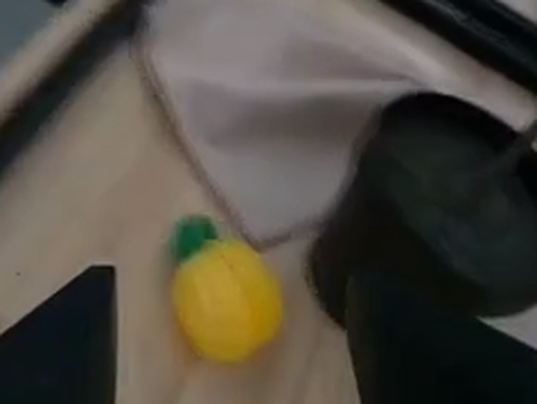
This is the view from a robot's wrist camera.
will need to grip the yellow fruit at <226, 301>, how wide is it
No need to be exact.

2 inches

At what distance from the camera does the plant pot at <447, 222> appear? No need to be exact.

14 inches

